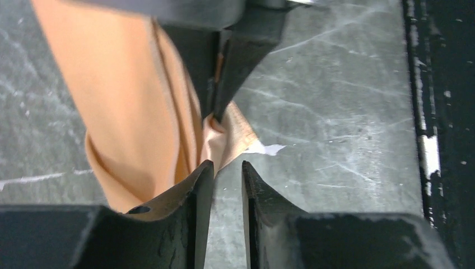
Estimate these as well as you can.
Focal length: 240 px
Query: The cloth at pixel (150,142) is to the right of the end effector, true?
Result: No.
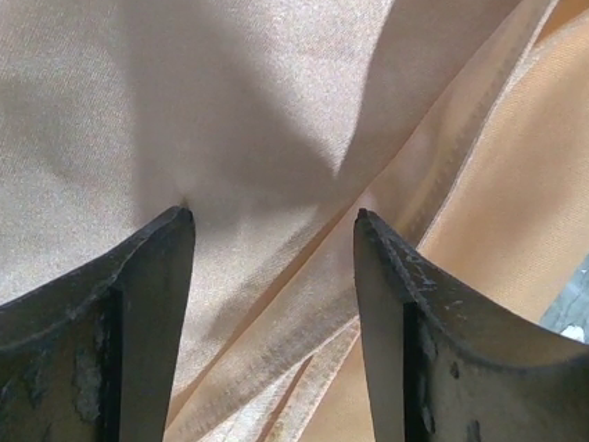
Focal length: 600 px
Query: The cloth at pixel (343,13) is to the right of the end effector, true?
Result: Yes.
